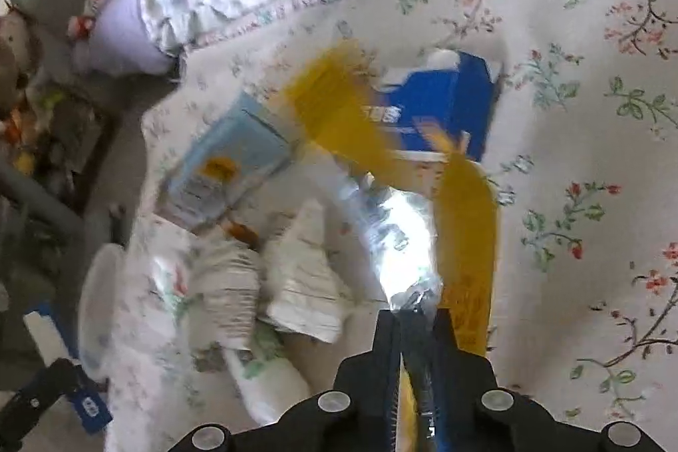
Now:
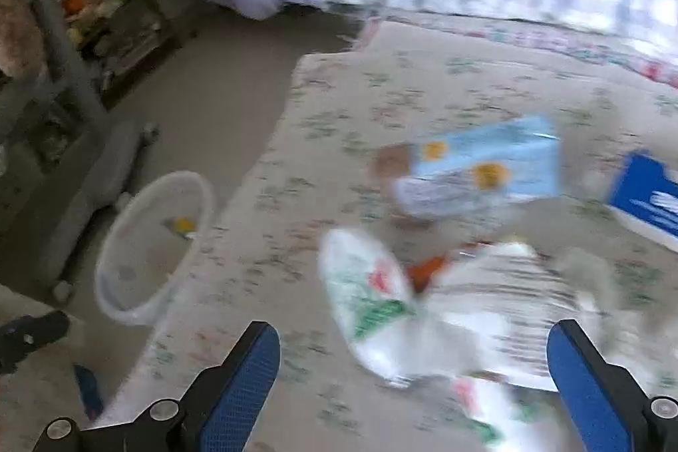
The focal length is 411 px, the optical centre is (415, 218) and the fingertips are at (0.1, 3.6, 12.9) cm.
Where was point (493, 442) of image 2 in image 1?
[244, 398]
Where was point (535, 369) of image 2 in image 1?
[229, 333]
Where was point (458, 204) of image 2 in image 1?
[216, 202]
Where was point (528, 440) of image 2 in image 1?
[258, 393]
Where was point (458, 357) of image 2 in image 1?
[205, 333]
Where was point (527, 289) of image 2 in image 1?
[215, 265]
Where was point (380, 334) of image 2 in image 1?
[179, 328]
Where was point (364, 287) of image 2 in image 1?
[174, 294]
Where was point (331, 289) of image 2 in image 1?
[166, 302]
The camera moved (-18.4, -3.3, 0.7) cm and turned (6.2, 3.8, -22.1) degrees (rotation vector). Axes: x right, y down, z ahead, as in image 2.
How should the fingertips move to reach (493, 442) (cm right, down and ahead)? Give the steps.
In image 1: (244, 398)
Lens distortion: too large to triangulate
Estimated depth ≈ 17.8 cm
Right of the camera ≈ 3.8 cm
Down from the camera ≈ 11.0 cm
From the fingertips = (right, down, depth) − fingertips = (3.8, 11.0, 17.8) − (0.1, 3.6, 12.9) = (3.7, 7.4, 4.9) cm
Between the fingers? no
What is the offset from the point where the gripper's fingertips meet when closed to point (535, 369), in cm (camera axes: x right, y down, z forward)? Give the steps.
In image 1: (229, 333)
Lens distortion: too large to triangulate
Estimated depth ≈ 17.0 cm
Right of the camera ≈ 5.4 cm
Down from the camera ≈ 6.8 cm
From the fingertips = (right, down, depth) − fingertips = (5.4, 6.8, 17.0) − (0.1, 3.6, 12.9) = (5.3, 3.2, 4.1) cm
Between the fingers? no
